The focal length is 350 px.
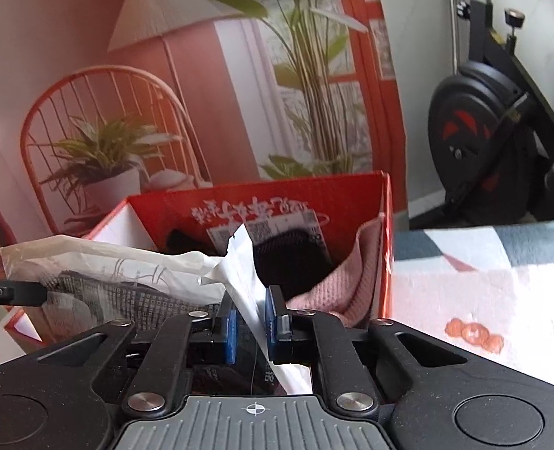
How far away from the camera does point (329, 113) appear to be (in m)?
0.78

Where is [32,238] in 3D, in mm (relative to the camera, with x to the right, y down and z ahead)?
(-628, 40, 758)

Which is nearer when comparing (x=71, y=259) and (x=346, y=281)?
(x=71, y=259)

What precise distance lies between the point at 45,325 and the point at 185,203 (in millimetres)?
211

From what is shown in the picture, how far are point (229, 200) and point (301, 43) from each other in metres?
0.49

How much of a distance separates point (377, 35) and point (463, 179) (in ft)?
1.75

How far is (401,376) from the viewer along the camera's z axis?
6.6 cm

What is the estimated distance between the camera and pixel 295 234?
1.203ft

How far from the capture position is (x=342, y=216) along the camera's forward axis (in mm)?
344

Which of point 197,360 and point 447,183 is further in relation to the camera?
point 447,183

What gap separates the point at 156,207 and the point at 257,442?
393mm

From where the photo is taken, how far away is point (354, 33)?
2.298 feet

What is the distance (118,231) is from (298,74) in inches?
20.82

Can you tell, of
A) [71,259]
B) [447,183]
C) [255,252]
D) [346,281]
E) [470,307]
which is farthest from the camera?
[447,183]

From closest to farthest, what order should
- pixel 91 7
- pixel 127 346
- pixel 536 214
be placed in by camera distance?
pixel 127 346, pixel 91 7, pixel 536 214

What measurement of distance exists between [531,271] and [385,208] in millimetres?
217

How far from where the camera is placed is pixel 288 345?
10.1 centimetres

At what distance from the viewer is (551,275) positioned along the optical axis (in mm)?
302

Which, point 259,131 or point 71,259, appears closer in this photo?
point 71,259

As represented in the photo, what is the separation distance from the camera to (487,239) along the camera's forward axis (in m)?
0.39

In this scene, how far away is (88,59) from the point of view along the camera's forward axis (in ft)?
1.98

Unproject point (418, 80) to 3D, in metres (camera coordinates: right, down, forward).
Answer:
(0.506, -0.502, 1.104)

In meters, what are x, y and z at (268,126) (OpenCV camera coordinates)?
(-0.017, -0.220, 0.772)
